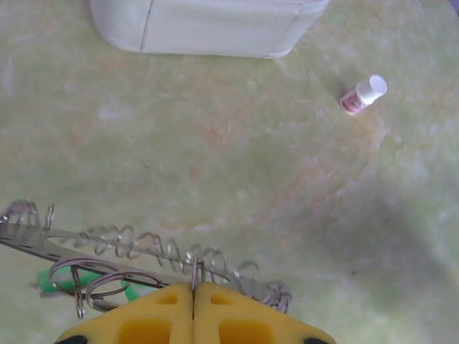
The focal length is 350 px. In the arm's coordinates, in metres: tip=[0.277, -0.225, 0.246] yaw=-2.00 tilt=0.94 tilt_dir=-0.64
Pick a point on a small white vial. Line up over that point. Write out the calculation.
Small white vial: pixel (371, 89)
Spot straight below the gripper: (124, 304)
Gap right in the picture ≈ 0.260 m
Gap up in the picture ≈ 0.237 m
Picture right, in the arm's axes = (cos(yaw), sin(yaw)) = (cos(-2.00), sin(-2.00)) = (-0.416, -0.909)
Picture up, in the arm's axes = (-sin(yaw), cos(yaw)) = (0.909, -0.416)
Move = gap right × picture right + gap up × picture up = 0.260 × (-0.416, -0.909) + 0.237 × (0.909, -0.416) = (0.107, -0.335) m
New position = tip + move = (0.277, -0.225) + (0.107, -0.335) = (0.384, -0.560) m
Length of the move = √(0.107² + (-0.335)²) = 0.352 m
Lined up to begin with (within 0.02 m)? 0.352 ≥ 0.02, so no
